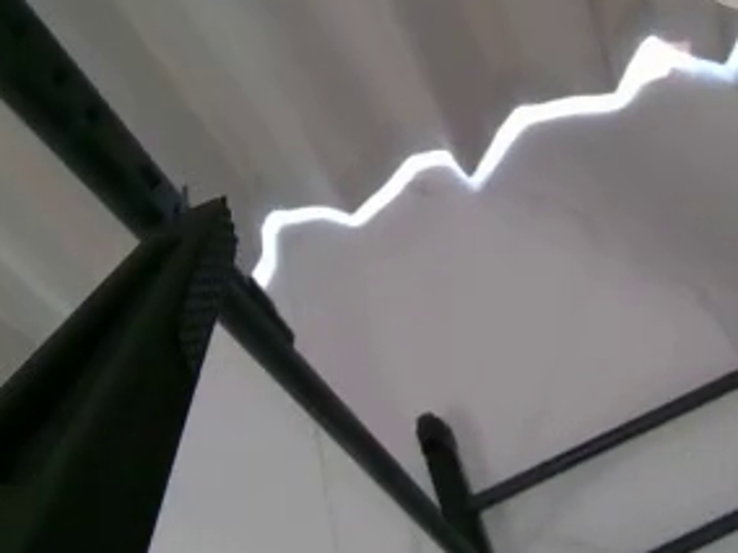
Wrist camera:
(1) Is pixel (29, 320) in front of pixel (715, 440), as seen from the camera? Reply YES or NO.
Solution: NO
(2) Which of pixel (541, 310) and pixel (619, 453) is the camera farther from?
Solution: pixel (541, 310)
(3) the depth at pixel (435, 45)?
Solution: 1.072 m
(4) Where along the depth axis is pixel (445, 260), counting from the camera?
Solution: 1.165 m
(5) Measure how far pixel (619, 453) and pixel (435, 45) are from each other.
Solution: 0.550 m
(6) If I'm looking through this camera, how far away is pixel (588, 351)?
Solution: 1.009 m
